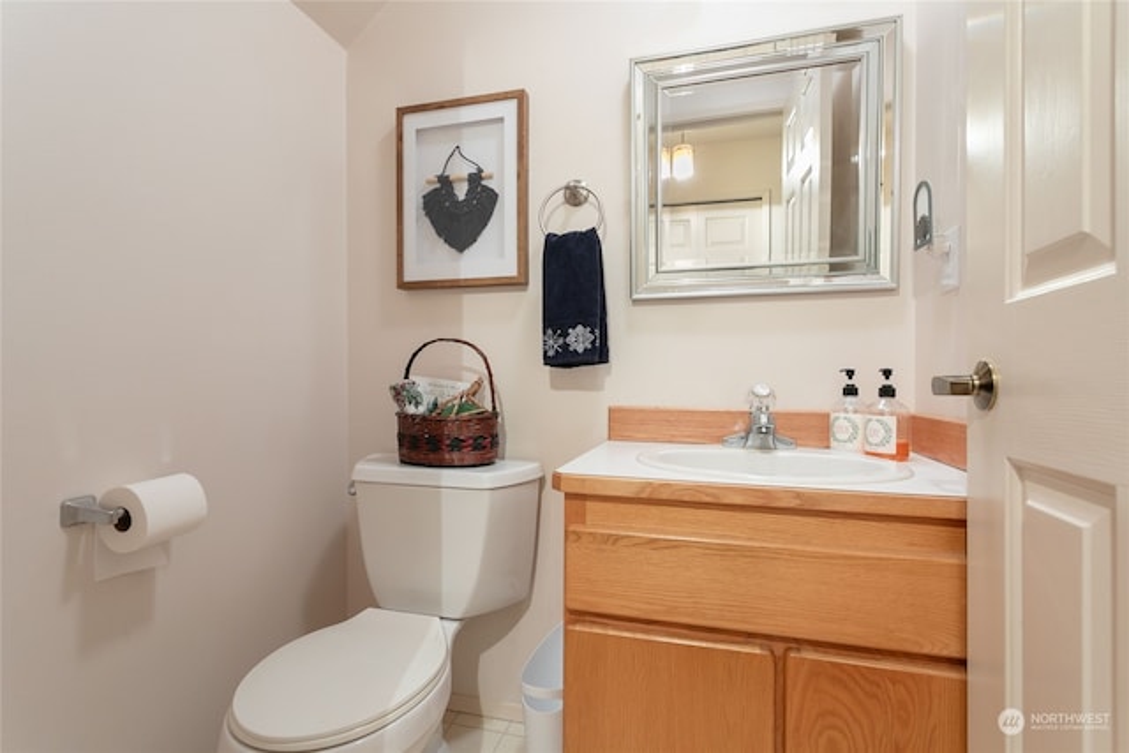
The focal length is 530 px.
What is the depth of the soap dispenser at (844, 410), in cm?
116.6
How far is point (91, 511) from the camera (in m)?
0.919
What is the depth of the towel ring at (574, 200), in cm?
139.5
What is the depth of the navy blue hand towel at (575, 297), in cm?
132.8
